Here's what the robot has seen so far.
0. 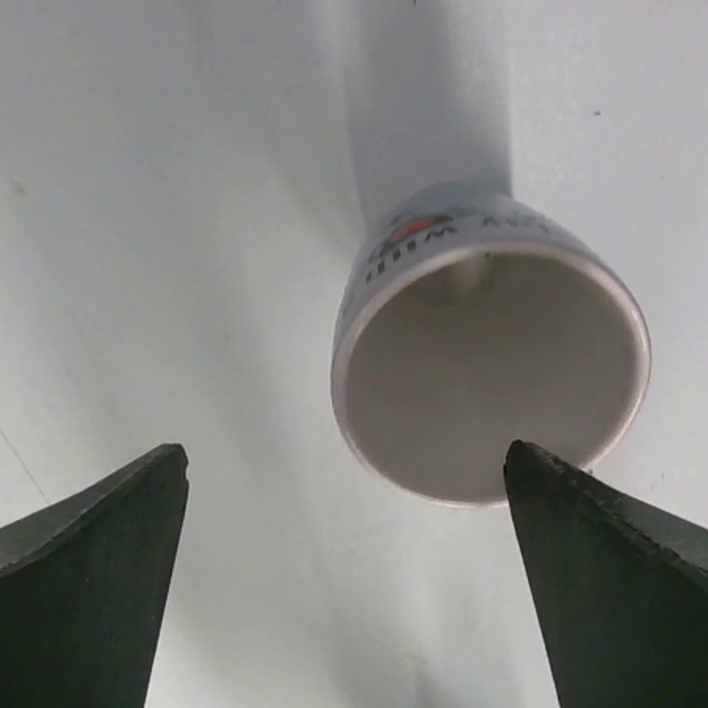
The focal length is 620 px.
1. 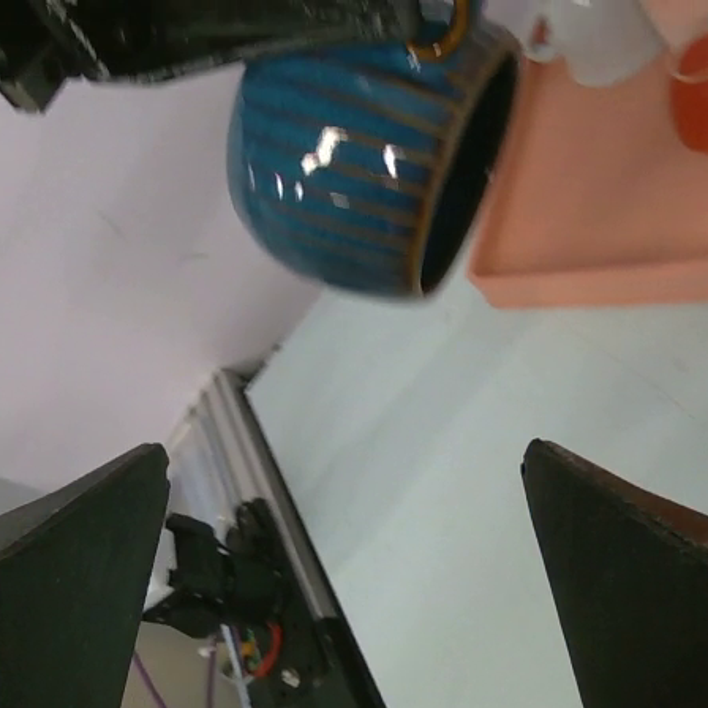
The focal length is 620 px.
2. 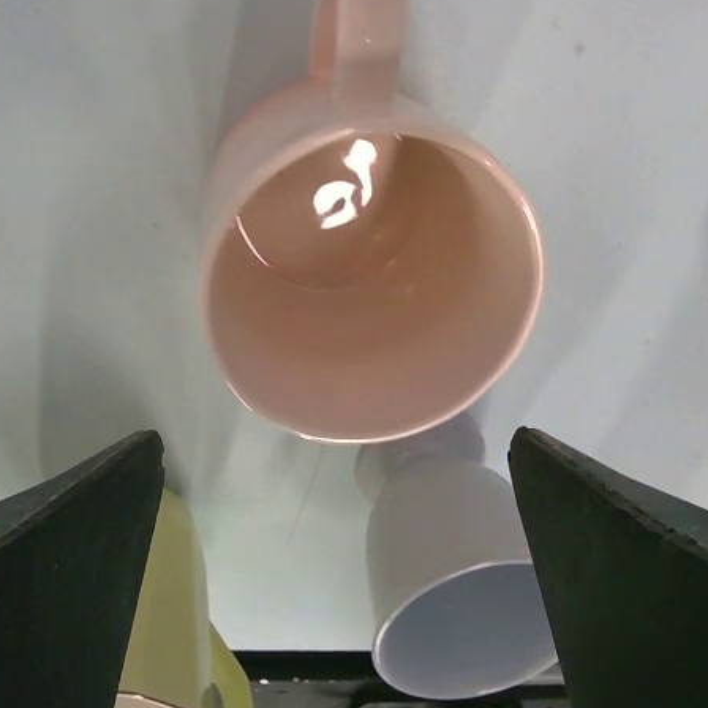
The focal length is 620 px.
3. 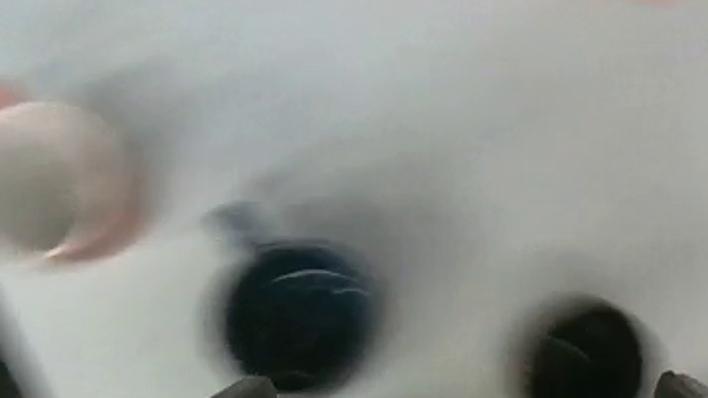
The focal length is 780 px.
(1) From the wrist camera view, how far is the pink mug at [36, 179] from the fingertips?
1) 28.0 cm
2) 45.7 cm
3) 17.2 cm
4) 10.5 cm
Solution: 1) 28.0 cm
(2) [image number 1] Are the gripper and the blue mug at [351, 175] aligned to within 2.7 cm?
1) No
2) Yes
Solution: 1) No
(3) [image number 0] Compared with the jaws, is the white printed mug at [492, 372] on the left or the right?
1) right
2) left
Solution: 1) right
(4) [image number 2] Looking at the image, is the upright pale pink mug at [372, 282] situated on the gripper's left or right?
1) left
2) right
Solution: 2) right
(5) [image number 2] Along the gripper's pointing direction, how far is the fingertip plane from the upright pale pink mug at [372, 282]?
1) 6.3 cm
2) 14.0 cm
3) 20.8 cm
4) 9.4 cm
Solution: 4) 9.4 cm
